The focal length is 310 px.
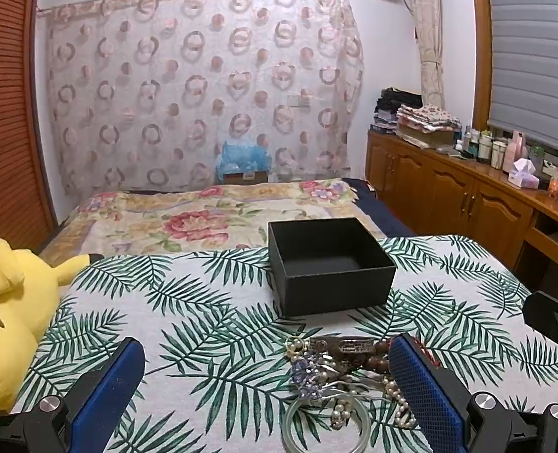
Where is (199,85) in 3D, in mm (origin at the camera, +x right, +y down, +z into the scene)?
(-535, -981, 1891)

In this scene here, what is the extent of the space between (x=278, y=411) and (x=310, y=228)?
9.99 inches

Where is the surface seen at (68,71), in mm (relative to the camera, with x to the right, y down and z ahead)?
(-1458, -1146, 1567)

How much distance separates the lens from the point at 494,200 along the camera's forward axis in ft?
3.885

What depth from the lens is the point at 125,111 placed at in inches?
71.56

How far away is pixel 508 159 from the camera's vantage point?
1.278m

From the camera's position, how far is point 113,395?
75 millimetres

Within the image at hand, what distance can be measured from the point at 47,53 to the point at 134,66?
74.8 centimetres

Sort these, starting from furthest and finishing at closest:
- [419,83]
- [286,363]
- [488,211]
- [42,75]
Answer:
[419,83]
[42,75]
[488,211]
[286,363]

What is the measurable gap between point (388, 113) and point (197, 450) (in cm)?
230.7

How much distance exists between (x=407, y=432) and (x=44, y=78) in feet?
8.471

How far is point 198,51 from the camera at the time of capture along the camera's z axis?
70.32 inches

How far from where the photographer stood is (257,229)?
3.812 feet

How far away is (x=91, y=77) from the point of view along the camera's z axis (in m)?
1.643

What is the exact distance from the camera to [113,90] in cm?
173.3

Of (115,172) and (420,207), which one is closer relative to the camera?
(420,207)

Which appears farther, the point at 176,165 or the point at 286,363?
the point at 176,165

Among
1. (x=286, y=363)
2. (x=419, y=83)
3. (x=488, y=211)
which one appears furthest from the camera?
(x=419, y=83)

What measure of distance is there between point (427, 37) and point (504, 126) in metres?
0.851

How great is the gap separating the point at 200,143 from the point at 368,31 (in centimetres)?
155.1

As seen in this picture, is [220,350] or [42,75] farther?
[42,75]

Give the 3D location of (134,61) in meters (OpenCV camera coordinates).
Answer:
(-0.963, -1.151, 1.693)

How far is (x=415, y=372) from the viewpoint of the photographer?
8.6 cm
